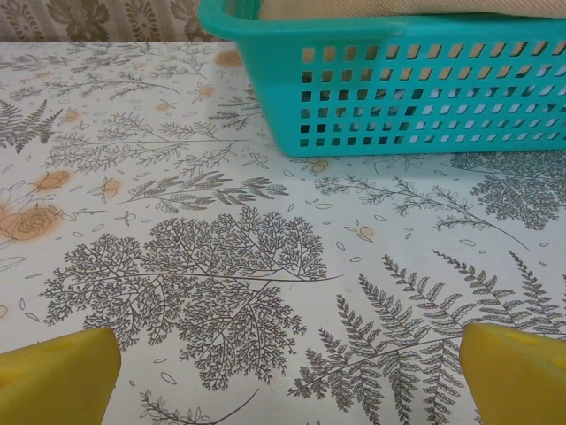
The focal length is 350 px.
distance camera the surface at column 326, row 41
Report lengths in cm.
15.8

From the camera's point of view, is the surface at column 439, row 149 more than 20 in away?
no

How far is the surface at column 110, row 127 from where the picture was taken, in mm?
284

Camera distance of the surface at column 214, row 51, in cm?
37.0

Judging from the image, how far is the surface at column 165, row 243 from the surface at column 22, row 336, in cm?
8.2

